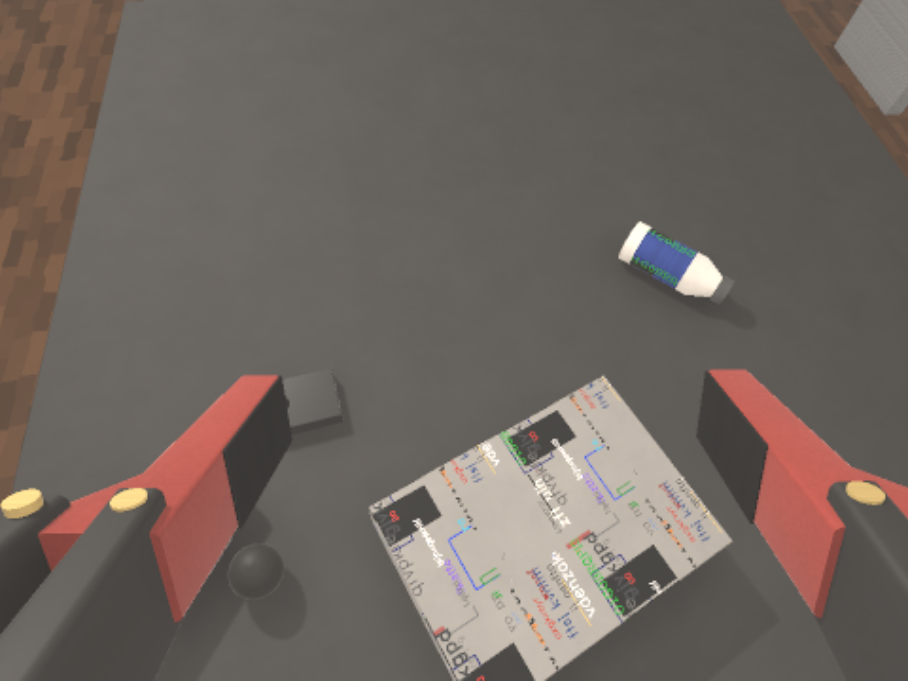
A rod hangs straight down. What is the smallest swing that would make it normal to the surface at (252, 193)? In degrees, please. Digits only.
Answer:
0
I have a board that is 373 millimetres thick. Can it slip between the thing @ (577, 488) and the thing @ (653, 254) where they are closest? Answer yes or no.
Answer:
no
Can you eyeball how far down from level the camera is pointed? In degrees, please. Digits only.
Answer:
59
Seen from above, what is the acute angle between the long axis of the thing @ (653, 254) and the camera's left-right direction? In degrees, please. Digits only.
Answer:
36
